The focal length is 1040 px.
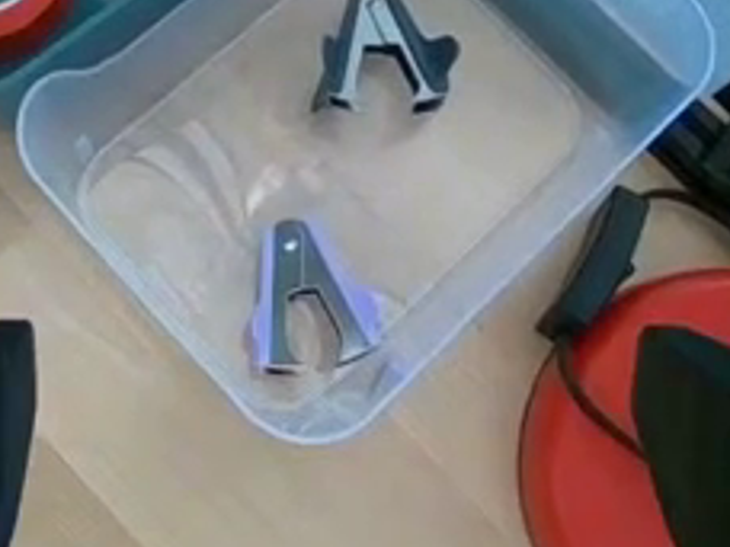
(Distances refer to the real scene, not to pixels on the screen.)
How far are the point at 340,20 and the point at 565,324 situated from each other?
14.2 cm

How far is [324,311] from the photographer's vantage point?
1.248 feet

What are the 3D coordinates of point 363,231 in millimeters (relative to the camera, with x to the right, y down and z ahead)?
(-2, -16, 389)

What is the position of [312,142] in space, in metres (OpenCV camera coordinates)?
(-0.021, -0.050, 0.391)

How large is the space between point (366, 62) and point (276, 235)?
8.0 centimetres

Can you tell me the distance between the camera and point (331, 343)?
380mm

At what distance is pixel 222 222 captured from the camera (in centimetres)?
38.0

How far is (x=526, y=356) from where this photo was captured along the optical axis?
394 mm

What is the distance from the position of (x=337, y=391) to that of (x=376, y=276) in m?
0.044

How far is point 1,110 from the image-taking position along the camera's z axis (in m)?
0.317

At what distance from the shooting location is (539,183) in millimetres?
405

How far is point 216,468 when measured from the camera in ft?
1.200

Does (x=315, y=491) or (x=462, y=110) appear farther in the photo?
(x=462, y=110)

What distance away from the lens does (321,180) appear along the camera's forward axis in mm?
390

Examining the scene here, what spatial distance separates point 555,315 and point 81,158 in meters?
0.178

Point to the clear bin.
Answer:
(635, 1)

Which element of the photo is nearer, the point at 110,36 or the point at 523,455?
the point at 110,36

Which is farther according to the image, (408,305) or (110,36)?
(408,305)
